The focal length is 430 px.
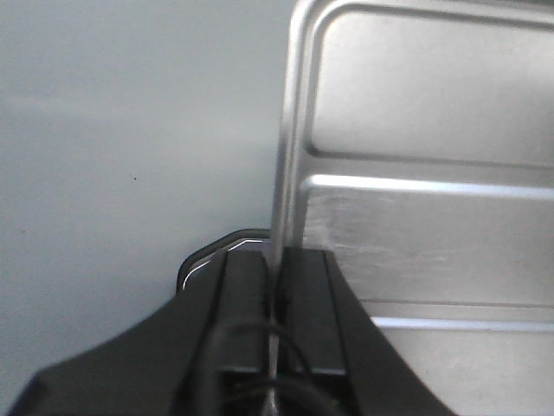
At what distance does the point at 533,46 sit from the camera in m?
0.113

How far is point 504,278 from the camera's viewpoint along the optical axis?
13.3cm

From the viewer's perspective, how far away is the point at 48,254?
917 mm

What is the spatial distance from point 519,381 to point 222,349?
12.1cm

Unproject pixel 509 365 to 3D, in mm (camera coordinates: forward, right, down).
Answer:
(143, 81, 59)

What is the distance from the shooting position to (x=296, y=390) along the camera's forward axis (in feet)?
0.236

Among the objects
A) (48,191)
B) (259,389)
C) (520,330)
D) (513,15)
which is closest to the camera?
(259,389)

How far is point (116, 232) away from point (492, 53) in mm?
902

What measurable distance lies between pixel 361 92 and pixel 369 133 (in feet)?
0.036

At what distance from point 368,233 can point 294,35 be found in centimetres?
5.9

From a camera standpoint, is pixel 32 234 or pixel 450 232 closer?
pixel 450 232

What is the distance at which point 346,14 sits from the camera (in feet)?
0.351

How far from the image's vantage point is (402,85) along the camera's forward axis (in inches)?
4.47

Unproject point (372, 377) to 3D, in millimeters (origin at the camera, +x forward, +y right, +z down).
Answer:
(67, 16, 29)

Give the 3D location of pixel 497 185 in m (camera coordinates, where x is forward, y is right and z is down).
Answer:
(0.124, 0.066, -0.001)

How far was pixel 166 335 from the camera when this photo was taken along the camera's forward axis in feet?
0.241

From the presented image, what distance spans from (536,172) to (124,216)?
34.95 inches

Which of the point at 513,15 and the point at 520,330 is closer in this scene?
the point at 513,15

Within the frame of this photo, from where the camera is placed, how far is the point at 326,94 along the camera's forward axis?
11.3 cm

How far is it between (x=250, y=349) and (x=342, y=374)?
18 mm

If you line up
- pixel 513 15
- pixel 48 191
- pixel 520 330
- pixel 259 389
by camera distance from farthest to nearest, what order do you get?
pixel 48 191 > pixel 520 330 > pixel 513 15 > pixel 259 389

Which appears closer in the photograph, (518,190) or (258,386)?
(258,386)

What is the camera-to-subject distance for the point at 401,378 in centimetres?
6.7
